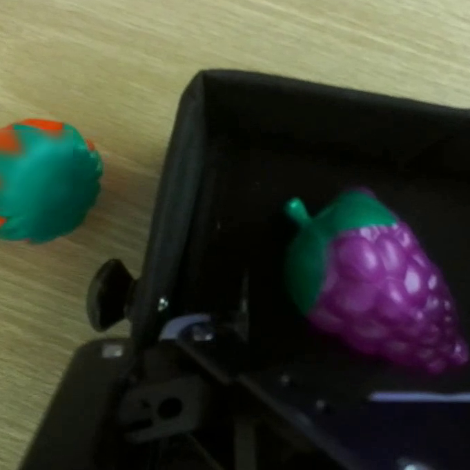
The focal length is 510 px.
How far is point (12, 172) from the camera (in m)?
0.158
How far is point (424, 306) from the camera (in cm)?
16.5
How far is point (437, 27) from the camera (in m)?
0.215
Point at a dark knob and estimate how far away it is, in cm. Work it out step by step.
Position in the image: (111, 288)
Edges: (98, 331), (120, 260)
Apparent size = sqrt((120 - 98)^2 + (331 - 260)^2) = 74 px
Real size: about 2.4 cm
Distance from the camera = focal length * real size / apparent size = 510 * 2.4 / 74 = 16.5 cm
